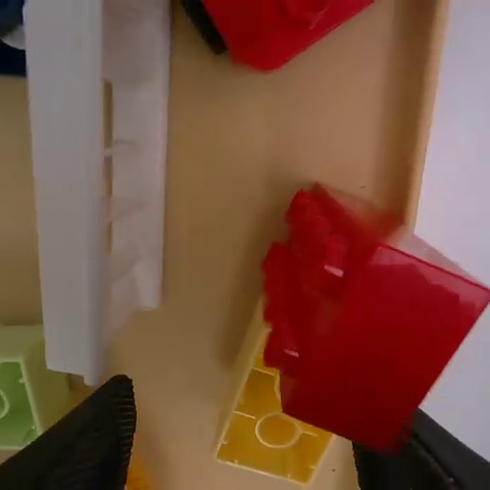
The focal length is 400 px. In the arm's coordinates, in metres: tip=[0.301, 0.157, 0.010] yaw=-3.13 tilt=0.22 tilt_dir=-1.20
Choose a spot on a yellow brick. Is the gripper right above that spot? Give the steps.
Yellow brick: at (277, 435)
Where the gripper would land: (246, 357)
Error right in the image ≈ 0.009 m
Error up in the image ≈ -0.027 m
Image right, in the arm's axes = (cos(yaw), sin(yaw)) = (cos(-3.13), sin(-3.13)) = (-1.000, -0.012)
Image up, in the arm's axes = (-sin(yaw), cos(yaw)) = (0.012, -1.000)
Move = error right · image right + error up · image up = 0.009 · (-1.000, -0.012) + (-0.027) · (0.012, -1.000) = (-0.009, 0.027) m
Target = tip + move = (0.301, 0.157) + (-0.009, 0.027) = (0.292, 0.184) m
Distance to move = √((-0.009)² + 0.027²) = 0.028 m
Lined up (within 0.02 m)? 0.028 ≥ 0.02, so no
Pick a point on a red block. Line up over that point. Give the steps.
Red block: at (384, 342)
Where the gripper would land: (246, 357)
Error right in the image ≈ 0.023 m
Error up in the image ≈ 0.028 m
Image right, in the arm's axes = (cos(yaw), sin(yaw)) = (cos(-3.13), sin(-3.13)) = (-1.000, -0.012)
Image up, in the arm's axes = (-sin(yaw), cos(yaw)) = (0.012, -1.000)
Move = error right · image right + error up · image up = 0.023 · (-1.000, -0.012) + 0.028 · (0.012, -1.000) = (-0.023, -0.028) m
Target = tip + move = (0.301, 0.157) + (-0.023, -0.028) = (0.278, 0.129) m
Distance to move = √((-0.023)² + (-0.028)²) = 0.036 m
Already lined up (within 0.02 m)? 0.036 ≥ 0.02, so no
